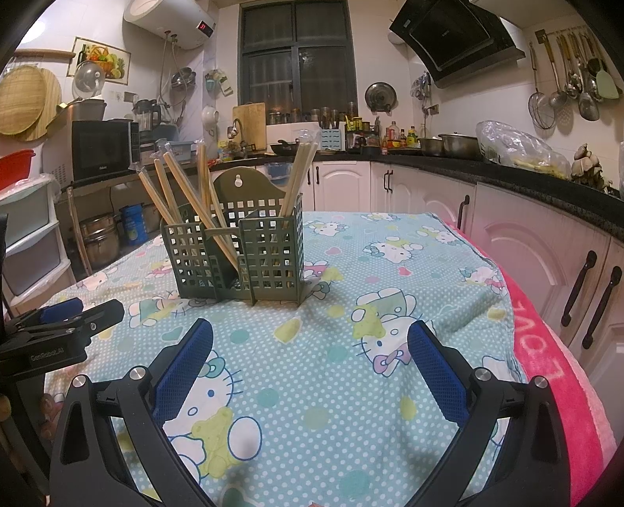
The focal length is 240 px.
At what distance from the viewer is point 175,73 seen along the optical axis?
1.384 meters

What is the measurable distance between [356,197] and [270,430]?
1.668 meters

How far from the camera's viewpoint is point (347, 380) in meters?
0.178

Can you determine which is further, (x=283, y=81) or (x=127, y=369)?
(x=283, y=81)

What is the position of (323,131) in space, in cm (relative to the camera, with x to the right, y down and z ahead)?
(10.4, -110.5, 198.6)

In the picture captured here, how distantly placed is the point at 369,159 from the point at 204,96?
1530mm

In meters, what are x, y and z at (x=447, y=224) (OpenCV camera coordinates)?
(0.361, -0.078, 0.569)

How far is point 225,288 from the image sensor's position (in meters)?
0.290

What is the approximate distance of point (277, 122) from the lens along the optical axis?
200.9 cm

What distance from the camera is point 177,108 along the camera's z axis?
1561 millimetres

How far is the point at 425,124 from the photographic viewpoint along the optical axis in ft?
5.443

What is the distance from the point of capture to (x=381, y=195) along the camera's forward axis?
140.5 centimetres

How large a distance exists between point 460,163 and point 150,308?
2.298ft

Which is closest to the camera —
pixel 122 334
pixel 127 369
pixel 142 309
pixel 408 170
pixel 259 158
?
pixel 127 369

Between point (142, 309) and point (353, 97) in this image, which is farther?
point (353, 97)

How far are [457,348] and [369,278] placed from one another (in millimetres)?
160

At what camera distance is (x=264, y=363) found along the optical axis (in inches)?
7.79
